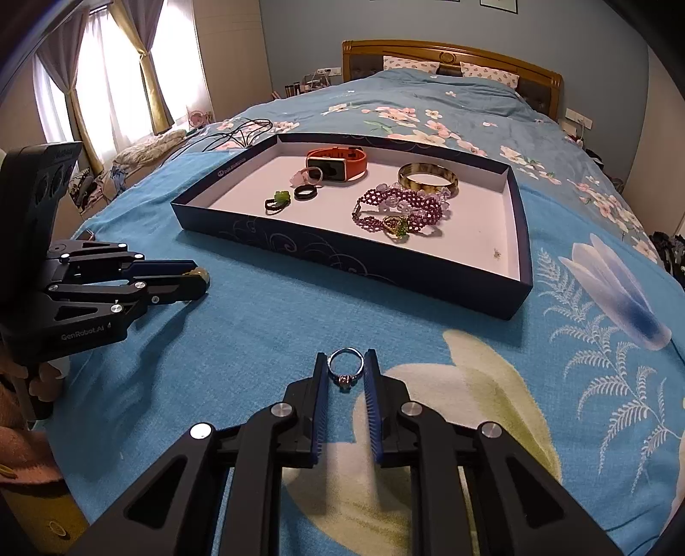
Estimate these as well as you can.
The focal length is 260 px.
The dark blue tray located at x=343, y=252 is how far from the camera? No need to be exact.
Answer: 16 cm.
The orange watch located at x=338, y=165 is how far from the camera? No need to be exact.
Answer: 23 cm.
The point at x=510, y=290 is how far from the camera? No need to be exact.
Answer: 12 cm.
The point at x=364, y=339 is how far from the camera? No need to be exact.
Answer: 14 cm.
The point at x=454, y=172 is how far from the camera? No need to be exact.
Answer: 25 cm.
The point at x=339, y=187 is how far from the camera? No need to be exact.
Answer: 24 cm.
